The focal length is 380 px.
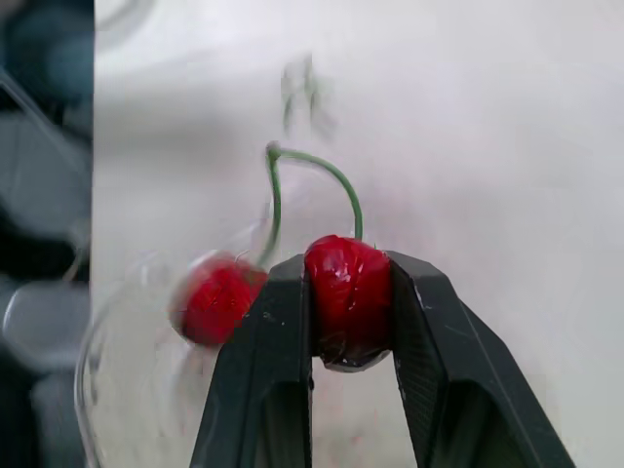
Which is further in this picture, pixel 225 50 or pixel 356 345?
pixel 225 50

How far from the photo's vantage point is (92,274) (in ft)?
0.786

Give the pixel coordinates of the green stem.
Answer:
(274, 200)

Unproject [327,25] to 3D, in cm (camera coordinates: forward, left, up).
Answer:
(30.9, -1.0, 17.1)

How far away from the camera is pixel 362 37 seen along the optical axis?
30.1 centimetres

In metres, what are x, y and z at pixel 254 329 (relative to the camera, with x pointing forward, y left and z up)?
(0.066, 0.010, -0.016)

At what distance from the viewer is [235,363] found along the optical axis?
0.062 metres

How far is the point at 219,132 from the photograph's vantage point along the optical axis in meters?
0.275

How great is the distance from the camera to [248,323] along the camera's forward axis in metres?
0.067

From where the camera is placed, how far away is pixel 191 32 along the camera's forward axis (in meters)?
0.323

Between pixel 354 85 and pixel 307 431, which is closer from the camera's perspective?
pixel 307 431

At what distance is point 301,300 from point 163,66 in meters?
0.307

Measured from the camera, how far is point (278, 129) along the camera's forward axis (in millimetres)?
271

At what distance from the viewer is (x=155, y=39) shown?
12.77 inches

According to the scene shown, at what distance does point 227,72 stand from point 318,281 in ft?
0.873

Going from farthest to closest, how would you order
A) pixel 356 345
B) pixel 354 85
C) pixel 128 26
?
pixel 128 26 → pixel 354 85 → pixel 356 345
